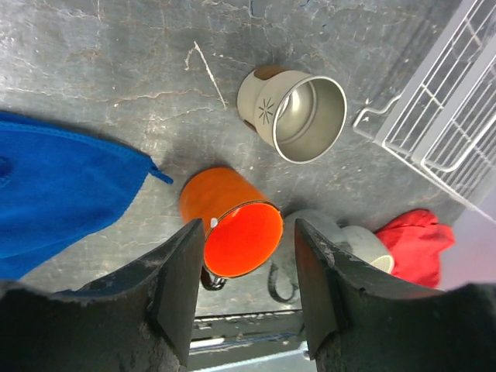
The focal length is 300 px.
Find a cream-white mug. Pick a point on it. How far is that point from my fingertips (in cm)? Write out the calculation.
Where the fingertips would meet: at (247, 224), depth ~ 14.9 cm
Cream-white mug: at (295, 108), depth ~ 31.6 cm
Forward = object depth - fingertip depth = 31.6 - 14.9 = 16.7 cm
Right of the fingertips ~ 4.7 cm
Down from the fingertips ~ -9.9 cm
Total distance = sqrt(forward**2 + right**2 + down**2) = sqrt(16.7**2 + 4.7**2 + (-9.9)**2) = 20.0 cm
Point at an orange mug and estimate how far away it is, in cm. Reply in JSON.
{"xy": [242, 221], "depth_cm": 34.9}
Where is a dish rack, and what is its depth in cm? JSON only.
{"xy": [439, 128], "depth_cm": 31.5}
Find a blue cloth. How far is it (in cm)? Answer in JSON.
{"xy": [70, 184], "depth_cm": 26.4}
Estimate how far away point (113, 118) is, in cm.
25.9
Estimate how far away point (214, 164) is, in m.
0.330
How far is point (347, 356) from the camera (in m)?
0.071
